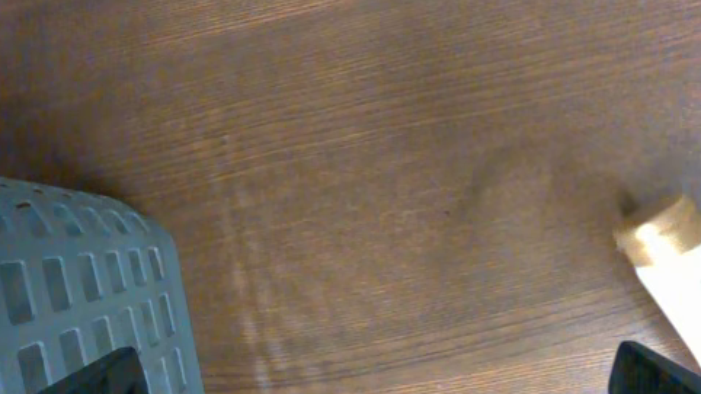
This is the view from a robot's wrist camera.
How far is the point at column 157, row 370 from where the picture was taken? around 29.3 cm
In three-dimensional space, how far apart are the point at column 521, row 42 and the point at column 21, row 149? around 40.2 cm
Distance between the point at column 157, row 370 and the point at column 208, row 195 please around 13.2 cm
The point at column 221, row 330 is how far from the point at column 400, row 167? around 18.4 cm
